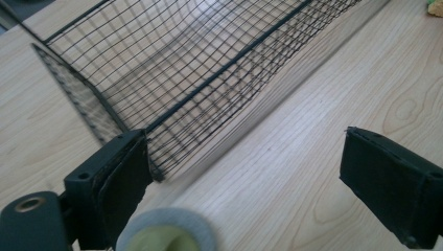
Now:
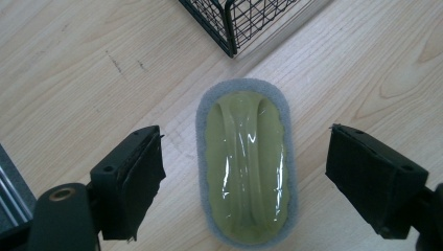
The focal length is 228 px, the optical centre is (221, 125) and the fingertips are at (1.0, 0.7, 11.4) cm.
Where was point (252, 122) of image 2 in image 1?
out of view
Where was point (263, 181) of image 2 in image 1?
out of view
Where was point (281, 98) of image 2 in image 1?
[204, 231]
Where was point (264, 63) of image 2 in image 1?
[195, 186]
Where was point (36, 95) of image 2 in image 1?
out of view
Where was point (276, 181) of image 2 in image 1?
out of view
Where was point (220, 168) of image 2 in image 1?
out of view
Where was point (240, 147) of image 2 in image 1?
out of view
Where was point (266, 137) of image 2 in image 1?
out of view
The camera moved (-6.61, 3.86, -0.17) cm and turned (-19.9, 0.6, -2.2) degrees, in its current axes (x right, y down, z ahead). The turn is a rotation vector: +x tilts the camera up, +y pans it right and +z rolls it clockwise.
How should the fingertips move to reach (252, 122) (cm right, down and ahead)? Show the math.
Same point in image 1: out of view, so can't triangulate
Estimated depth ≈ 15.7 cm
Right of the camera = (x - centre x) × depth / focal length = (252 - 221) × 15.7 / 228 = 2.1 cm
Down from the camera = (y - centre y) × depth / focal length = (122 - 125) × 15.7 / 228 = -0.2 cm
Offset = (right, down, depth) - fingertips = (2.1, -0.2, 15.7) - (1.0, 0.7, 11.4) = (1.1, -0.9, 4.3) cm
Between the fingers? no
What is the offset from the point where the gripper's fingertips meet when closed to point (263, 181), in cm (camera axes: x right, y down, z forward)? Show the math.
Same point in image 1: out of view, so can't triangulate
Estimated depth ≈ 15.7 cm
Right of the camera = (x - centre x) × depth / focal length = (263 - 221) × 15.7 / 228 = 2.9 cm
Down from the camera = (y - centre y) × depth / focal length = (181 - 125) × 15.7 / 228 = 3.9 cm
Offset = (right, down, depth) - fingertips = (2.9, 3.9, 15.7) - (1.0, 0.7, 11.4) = (1.9, 3.2, 4.3) cm
Between the fingers? no
